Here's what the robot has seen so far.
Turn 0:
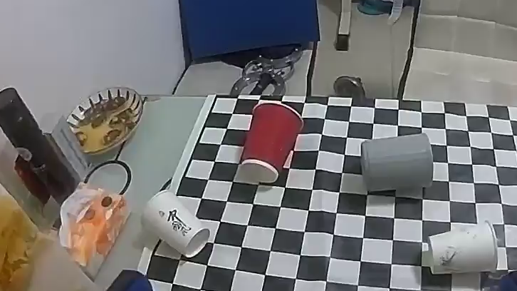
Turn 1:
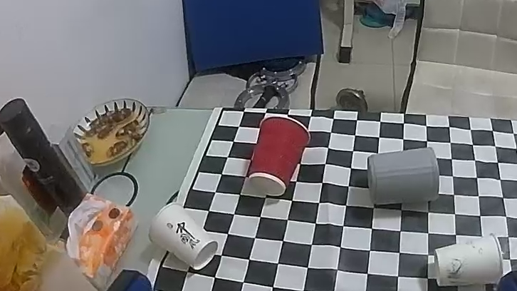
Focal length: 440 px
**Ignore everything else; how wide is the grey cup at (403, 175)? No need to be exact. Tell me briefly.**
About 111 millimeters, judging by the image.

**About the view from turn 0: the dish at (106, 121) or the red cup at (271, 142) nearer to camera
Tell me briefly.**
The red cup.

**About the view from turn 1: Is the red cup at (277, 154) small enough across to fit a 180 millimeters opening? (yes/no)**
yes

